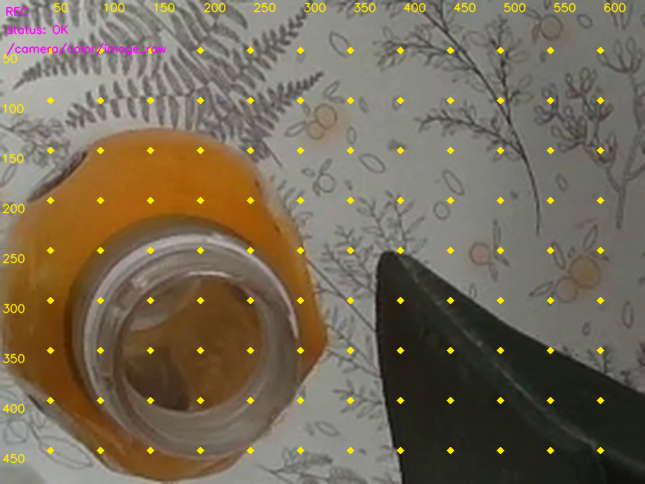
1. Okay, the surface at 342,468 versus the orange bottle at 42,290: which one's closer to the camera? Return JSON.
{"value": "orange bottle at 42,290"}
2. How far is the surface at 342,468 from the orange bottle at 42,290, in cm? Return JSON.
{"value_cm": 23.4}
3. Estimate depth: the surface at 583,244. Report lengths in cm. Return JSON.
{"value_cm": 37.7}
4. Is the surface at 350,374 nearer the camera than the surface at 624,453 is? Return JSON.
{"value": false}
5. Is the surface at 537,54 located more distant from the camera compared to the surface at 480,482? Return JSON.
{"value": true}
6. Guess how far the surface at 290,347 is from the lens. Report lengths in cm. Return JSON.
{"value_cm": 14.3}
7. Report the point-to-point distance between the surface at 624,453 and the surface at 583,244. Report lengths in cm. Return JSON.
{"value_cm": 30.7}
